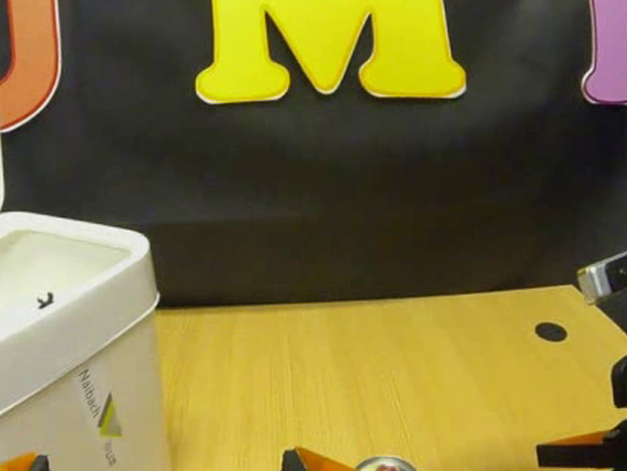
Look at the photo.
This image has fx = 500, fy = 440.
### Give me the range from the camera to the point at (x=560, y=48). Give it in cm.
Roughly 59.7 centimeters.

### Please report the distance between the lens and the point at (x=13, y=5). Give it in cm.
Roughly 48.5 centimeters from the viewpoint.

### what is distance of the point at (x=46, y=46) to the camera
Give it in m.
Roughly 0.515 meters from the viewpoint.

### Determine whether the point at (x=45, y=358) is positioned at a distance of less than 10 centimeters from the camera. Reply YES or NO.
NO

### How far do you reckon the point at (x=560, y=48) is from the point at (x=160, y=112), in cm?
Roughly 57.2 centimeters.

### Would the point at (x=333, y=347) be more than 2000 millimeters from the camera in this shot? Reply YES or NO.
NO

